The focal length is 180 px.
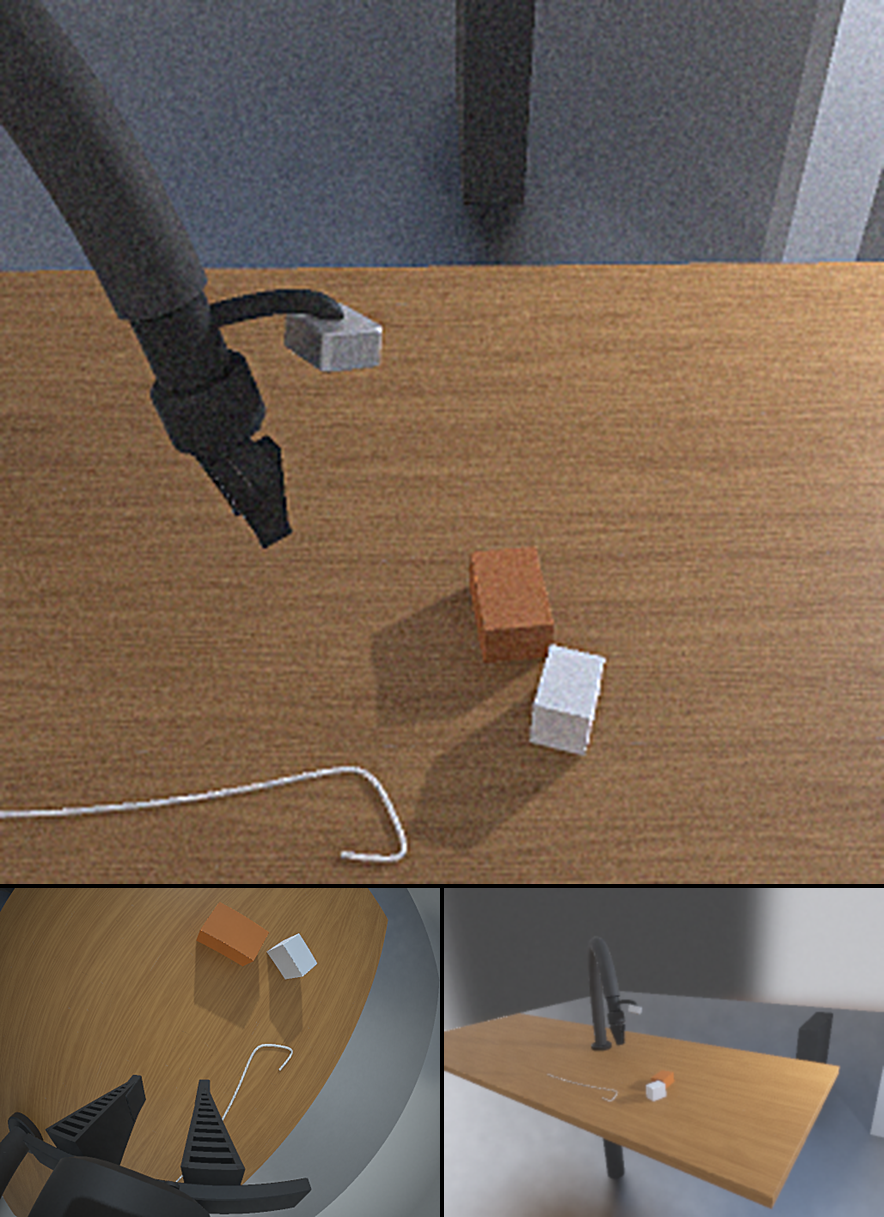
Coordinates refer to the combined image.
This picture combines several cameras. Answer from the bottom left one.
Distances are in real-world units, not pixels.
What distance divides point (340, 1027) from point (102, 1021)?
38.0 centimetres

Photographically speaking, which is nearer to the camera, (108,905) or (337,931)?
(108,905)

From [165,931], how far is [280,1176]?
201.3cm

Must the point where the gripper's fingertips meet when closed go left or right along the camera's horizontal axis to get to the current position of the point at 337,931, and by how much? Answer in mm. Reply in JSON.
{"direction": "right", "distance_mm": 248}

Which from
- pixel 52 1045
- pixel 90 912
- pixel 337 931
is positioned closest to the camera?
pixel 90 912

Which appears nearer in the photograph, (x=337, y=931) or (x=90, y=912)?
(x=90, y=912)

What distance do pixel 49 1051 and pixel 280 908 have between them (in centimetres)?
39.8

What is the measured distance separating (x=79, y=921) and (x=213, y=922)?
0.183 meters

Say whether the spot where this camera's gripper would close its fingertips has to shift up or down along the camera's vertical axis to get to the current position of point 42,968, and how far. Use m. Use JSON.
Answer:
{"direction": "up", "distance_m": 0.140}

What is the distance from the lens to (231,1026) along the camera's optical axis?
0.773 ft

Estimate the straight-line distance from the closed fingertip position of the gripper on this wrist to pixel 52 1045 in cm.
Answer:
21.6

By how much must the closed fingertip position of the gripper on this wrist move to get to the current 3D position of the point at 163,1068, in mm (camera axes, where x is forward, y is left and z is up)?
(116, 41, 4)

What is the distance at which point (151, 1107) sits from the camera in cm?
23.7

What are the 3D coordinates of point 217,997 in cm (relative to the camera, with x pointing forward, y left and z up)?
(22.1, 0.4, 6.9)

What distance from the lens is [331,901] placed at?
21.7cm

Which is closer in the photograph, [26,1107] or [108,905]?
[108,905]

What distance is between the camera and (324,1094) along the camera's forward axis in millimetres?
1282

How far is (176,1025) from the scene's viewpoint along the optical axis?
0.716ft

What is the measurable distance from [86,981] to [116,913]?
0.097 meters

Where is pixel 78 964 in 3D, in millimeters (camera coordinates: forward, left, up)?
(164, 181, 112)

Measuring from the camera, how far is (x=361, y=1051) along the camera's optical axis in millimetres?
1293

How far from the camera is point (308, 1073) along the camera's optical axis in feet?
0.954

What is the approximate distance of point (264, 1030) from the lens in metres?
0.248

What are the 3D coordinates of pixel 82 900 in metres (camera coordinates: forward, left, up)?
(0.135, 0.189, 0.209)

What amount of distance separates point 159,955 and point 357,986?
0.355m

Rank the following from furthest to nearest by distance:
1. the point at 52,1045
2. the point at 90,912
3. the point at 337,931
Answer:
the point at 337,931 → the point at 52,1045 → the point at 90,912

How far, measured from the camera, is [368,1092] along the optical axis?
1.512 m
